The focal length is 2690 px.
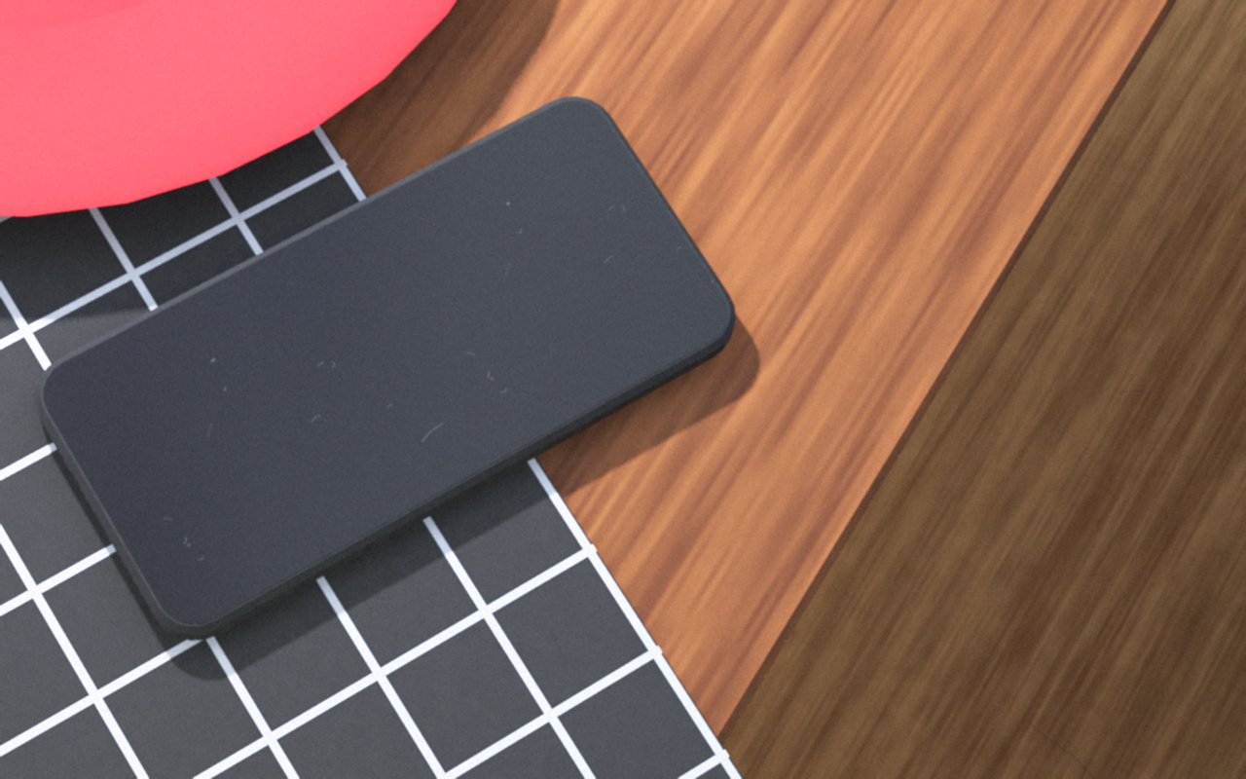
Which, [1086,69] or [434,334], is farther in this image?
[1086,69]

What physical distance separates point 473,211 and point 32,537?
124 millimetres

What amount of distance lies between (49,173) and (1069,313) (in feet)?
2.614

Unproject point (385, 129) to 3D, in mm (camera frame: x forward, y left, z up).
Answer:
(636, 56, 61)

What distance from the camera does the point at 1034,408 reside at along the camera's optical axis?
1.303 metres

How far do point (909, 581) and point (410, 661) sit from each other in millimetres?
701

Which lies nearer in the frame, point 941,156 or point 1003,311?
point 941,156

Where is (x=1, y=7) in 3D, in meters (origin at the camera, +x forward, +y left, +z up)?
(0.631, 0.146, 0.090)

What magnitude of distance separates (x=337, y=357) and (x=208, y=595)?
0.202 ft

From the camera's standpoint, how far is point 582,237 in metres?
0.621

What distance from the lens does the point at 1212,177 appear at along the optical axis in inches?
53.31

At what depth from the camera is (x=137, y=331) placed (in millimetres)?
603

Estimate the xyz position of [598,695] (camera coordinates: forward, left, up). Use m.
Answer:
(0.593, 0.005, -0.068)

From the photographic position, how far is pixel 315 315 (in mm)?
608

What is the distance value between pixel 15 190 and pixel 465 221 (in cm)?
10.2

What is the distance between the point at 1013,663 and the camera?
1.259 metres

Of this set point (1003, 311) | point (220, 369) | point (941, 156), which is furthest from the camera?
point (1003, 311)

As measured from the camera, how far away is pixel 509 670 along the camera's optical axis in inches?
23.35

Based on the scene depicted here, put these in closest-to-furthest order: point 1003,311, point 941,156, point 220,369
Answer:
point 220,369 < point 941,156 < point 1003,311

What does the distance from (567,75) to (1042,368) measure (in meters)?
0.703

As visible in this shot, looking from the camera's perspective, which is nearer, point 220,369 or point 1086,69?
point 220,369

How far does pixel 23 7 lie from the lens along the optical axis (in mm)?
632

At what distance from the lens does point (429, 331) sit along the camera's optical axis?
609 mm
